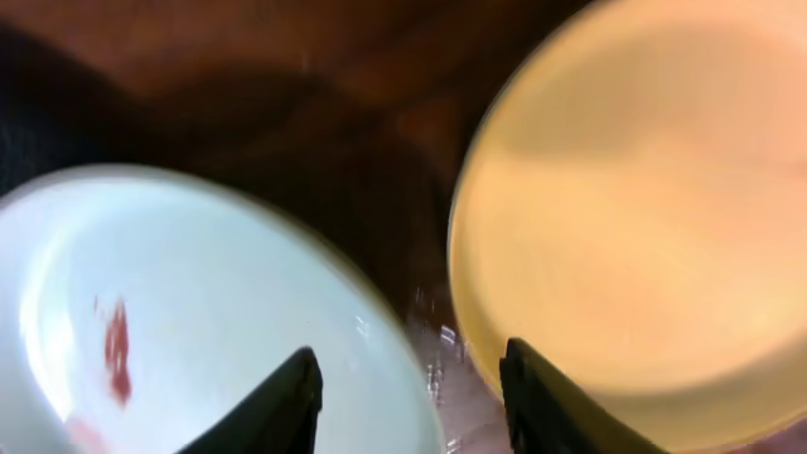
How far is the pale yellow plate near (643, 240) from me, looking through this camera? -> 16.9 cm
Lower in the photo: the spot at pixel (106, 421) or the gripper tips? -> the spot at pixel (106, 421)
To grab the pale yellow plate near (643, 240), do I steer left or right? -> right
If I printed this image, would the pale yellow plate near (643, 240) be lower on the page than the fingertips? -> no
